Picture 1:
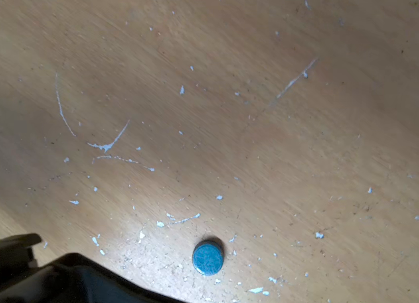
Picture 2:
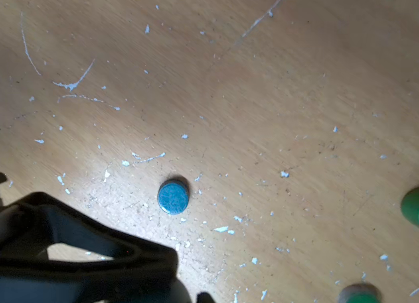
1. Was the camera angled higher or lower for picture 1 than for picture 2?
higher
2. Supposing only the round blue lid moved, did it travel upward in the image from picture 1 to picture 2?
yes
